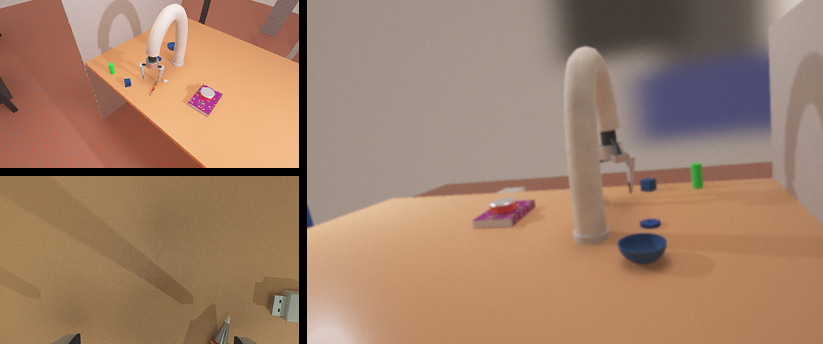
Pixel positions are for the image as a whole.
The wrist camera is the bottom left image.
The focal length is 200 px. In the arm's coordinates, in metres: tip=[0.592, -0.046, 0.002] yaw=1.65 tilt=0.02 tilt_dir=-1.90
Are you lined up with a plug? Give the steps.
Plug: at (297, 306)
Spot straight below the gripper: (158, 325)
Gap right in the image ≈ 0.093 m
Gap up in the image ≈ 0.021 m
Image right, in the arm's axes = (cos(yaw), sin(yaw)) = (cos(1.65), sin(1.65)) = (-0.079, 0.997)
Image up, in the arm's axes = (-sin(yaw), cos(yaw)) = (-0.997, -0.079)
Move = gap right · image right + gap up · image up = 0.093 · (-0.079, 0.997) + 0.021 · (-0.997, -0.079) = (-0.028, 0.091) m
New position = tip + move = (0.592, -0.046) + (-0.028, 0.091) = (0.564, 0.045) m
Distance to move = √((-0.028)² + 0.091²) = 0.095 m
Lined up (within 0.02 m)? 0.095 ≥ 0.02, so no
